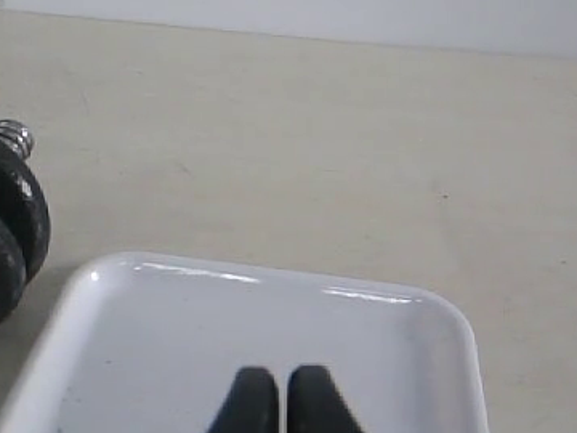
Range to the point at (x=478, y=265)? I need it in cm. Roughly 43.7 centimetres
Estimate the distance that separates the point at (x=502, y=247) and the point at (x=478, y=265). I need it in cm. Roughly 2.5 centimetres
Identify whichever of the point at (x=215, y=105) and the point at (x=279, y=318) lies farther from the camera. The point at (x=215, y=105)
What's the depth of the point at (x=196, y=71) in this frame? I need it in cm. Roughly 60.5 centimetres
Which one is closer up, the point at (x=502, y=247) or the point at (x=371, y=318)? The point at (x=371, y=318)
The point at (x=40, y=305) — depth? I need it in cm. Roughly 38.4 centimetres
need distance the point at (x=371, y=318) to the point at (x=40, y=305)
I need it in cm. Roughly 16.1 centimetres
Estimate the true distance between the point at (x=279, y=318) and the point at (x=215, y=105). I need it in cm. Roughly 22.3 centimetres
